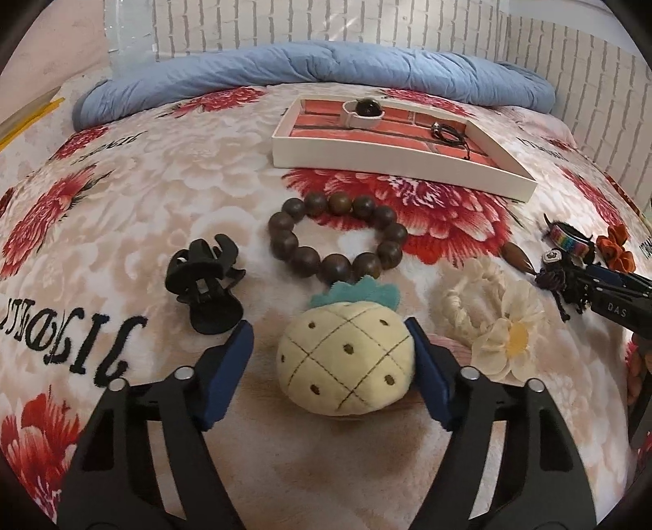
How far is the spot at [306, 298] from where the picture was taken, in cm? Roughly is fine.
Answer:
It's about 15 cm away.
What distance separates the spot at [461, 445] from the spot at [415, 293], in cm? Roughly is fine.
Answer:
About 12 cm, straight-line.
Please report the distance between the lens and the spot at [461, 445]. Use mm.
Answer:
It's about 43 mm away.
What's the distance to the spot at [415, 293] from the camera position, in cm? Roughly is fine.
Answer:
Roughly 16 cm from the viewpoint.
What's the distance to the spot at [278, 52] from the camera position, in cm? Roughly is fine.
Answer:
Maybe 57 cm.
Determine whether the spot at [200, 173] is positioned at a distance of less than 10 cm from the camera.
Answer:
No.
